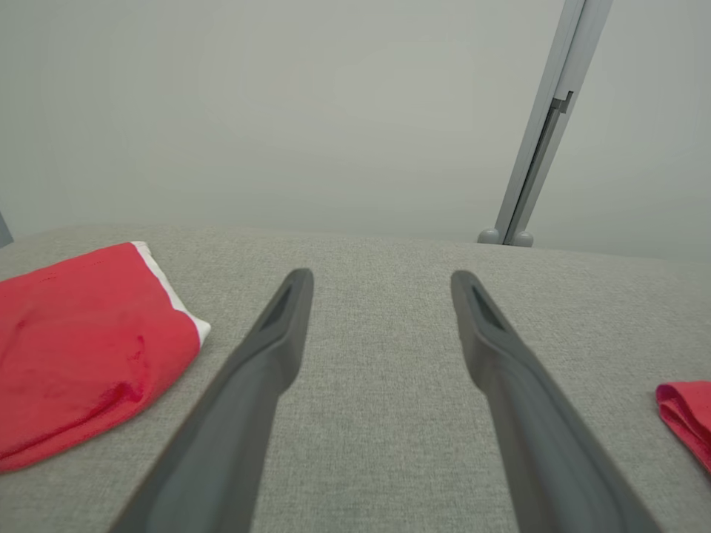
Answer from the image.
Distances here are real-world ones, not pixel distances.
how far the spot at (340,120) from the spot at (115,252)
15.7 in or so.
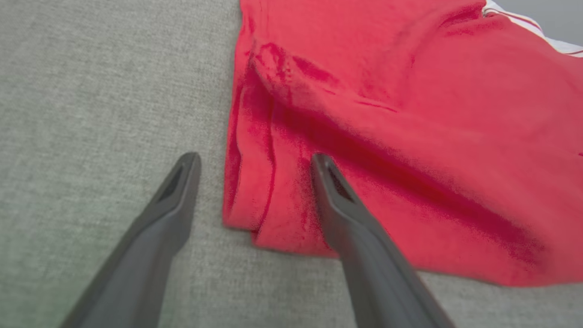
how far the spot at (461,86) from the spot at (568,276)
4.4 in or so.
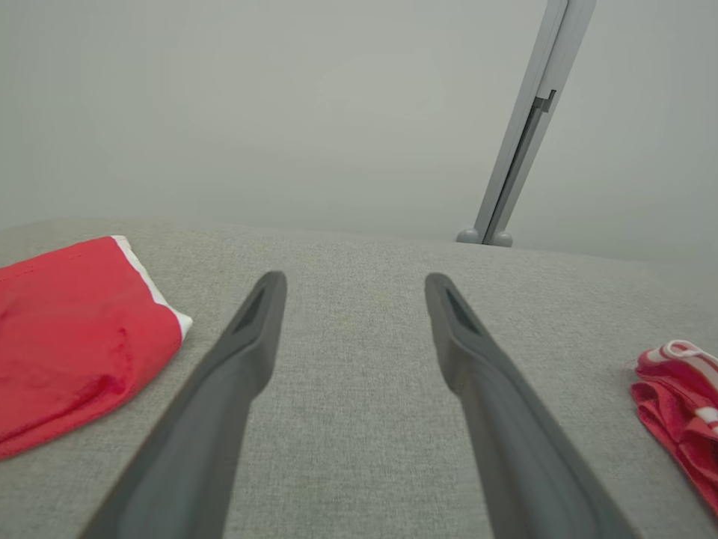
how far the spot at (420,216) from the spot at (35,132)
27.5 in or so.
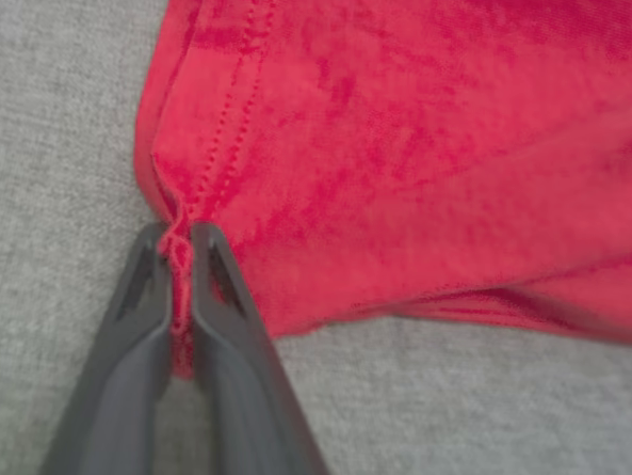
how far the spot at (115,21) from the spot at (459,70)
3.4 in or so.
